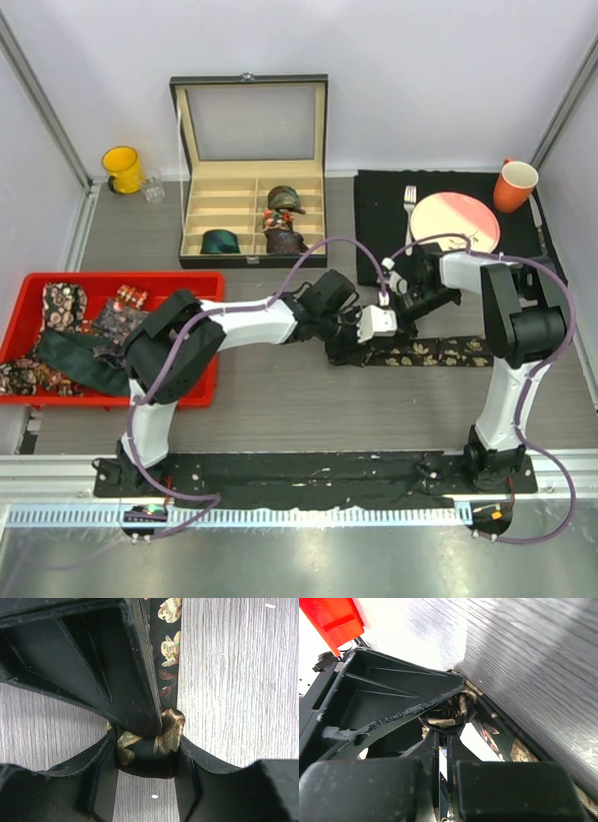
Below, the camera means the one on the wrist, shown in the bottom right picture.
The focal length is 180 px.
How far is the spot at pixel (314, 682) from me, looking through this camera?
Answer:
12.7 cm
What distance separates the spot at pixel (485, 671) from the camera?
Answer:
11.3 cm
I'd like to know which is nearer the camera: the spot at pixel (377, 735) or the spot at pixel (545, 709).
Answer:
The spot at pixel (545, 709)
